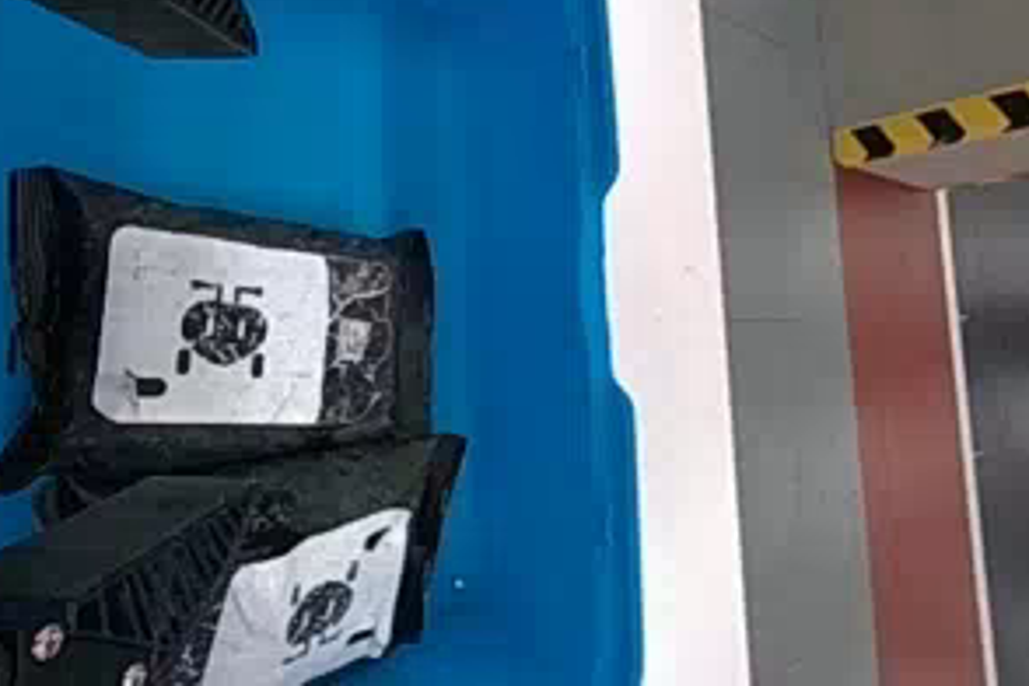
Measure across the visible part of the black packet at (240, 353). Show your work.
Real span ≈ 13.0 cm
Edges: (14, 330), (428, 372)
Apparent span = √((428 - 14)² + (372 - 330)²) = 416 px
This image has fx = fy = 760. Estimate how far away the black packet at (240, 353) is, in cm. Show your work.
Distance from the camera = focal length · real span / apparent span = 760 · 13.0 / 416 = 23.8 cm
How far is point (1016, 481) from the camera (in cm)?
311.4
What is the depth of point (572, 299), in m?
0.297
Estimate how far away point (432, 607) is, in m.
0.305
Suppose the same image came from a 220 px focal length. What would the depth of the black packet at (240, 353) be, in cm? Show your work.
Distance from the camera = focal length · real span / apparent span = 220 · 13.0 / 416 = 6.9 cm
